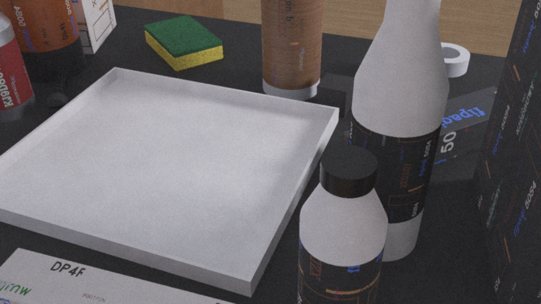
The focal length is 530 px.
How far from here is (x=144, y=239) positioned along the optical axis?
1.379 ft

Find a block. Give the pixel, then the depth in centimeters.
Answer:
(336, 92), 54.7 centimeters

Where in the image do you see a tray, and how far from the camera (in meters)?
(168,174), 0.484 meters

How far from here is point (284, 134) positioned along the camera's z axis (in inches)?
21.00

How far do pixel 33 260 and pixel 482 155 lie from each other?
0.36m

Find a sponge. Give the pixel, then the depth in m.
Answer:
[183, 42], 0.656 m

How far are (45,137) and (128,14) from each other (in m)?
0.32

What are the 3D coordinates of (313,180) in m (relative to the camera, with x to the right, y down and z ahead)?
(0.038, 0.025, 0.480)

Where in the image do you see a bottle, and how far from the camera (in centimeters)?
(342, 231), 28.6 centimeters

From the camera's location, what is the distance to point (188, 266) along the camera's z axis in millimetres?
383

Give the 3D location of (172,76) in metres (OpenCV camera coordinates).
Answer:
(-0.118, -0.091, 0.639)

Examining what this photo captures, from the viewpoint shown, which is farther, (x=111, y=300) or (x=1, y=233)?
(x=1, y=233)

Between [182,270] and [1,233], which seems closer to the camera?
[182,270]

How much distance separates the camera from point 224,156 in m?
0.51

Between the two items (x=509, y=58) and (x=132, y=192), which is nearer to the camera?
(x=509, y=58)

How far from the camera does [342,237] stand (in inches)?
11.28

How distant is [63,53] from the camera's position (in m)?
0.62

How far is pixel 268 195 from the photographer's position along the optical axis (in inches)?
18.09

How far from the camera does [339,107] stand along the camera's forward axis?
0.56 metres

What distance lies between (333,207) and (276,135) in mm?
253

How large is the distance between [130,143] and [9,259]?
0.20m
